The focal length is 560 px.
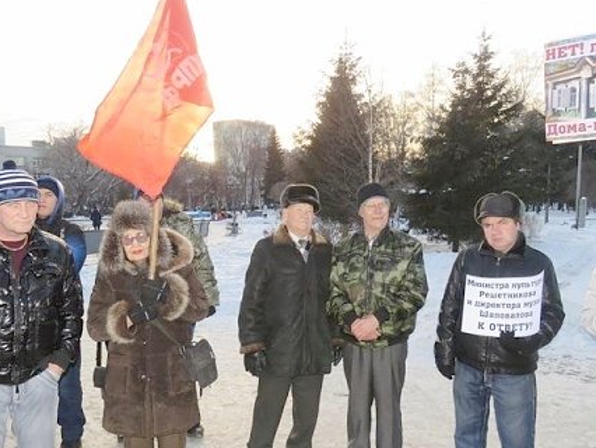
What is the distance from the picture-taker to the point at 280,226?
4.15 meters

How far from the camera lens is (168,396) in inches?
131

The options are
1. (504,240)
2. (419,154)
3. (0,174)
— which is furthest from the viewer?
(419,154)

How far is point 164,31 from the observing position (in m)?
3.45

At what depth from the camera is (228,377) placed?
6.46 m

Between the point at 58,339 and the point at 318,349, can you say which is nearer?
the point at 58,339

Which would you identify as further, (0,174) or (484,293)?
(484,293)

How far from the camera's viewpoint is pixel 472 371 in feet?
11.9

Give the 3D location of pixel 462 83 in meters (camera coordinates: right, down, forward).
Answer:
(5.54, -4.75, 19.25)

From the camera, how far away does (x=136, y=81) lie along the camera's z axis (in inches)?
135

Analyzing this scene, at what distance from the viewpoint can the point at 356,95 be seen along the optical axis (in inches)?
861

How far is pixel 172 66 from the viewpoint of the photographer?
351 cm

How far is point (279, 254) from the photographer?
13.2 ft

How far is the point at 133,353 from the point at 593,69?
3.21m

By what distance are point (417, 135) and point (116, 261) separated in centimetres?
1897

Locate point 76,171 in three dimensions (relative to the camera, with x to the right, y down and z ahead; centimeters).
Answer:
(-1937, -458, 4790)

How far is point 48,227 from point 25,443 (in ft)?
5.88

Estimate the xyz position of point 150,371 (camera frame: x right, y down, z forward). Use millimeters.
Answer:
(-899, 899, 3335)

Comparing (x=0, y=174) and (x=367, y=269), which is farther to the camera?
(x=367, y=269)

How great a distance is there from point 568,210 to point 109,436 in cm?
6330

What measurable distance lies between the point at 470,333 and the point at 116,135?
8.34ft

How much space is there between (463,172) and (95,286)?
659 inches

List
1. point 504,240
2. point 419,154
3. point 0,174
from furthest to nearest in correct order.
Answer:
point 419,154
point 504,240
point 0,174
